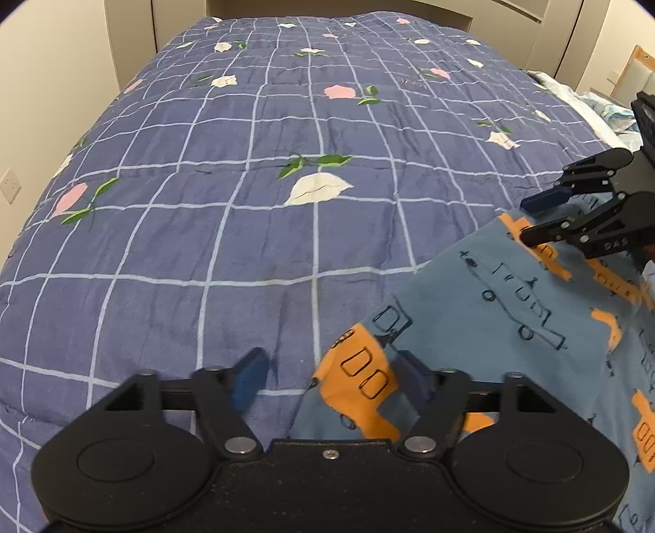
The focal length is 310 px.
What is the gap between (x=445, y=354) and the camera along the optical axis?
0.557 ft

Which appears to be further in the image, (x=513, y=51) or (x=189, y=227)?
(x=513, y=51)

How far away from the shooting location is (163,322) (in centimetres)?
16.3

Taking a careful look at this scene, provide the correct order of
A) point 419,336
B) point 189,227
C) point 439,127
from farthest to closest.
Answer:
point 439,127 > point 189,227 > point 419,336

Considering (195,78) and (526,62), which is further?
(526,62)

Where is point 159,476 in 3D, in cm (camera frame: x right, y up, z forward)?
(-3.4, -3.8, 4.4)

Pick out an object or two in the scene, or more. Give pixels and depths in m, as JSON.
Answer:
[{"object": "pants", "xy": [511, 311], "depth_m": 0.189}, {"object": "purple checked quilt", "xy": [254, 213], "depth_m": 0.220}]

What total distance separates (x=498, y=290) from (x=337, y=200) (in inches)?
5.47

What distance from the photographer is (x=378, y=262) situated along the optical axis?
204 millimetres

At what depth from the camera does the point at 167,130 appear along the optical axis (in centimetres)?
27.7

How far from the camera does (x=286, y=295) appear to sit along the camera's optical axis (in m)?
0.187

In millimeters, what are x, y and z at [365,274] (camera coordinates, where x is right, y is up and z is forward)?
(22, 6, 197)

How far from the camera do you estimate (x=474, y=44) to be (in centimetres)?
69.4

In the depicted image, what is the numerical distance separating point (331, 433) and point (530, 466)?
117 mm

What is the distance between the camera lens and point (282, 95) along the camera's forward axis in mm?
337

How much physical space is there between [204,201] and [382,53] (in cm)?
55.8

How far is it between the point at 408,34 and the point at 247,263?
872mm

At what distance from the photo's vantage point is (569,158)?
13.70 inches
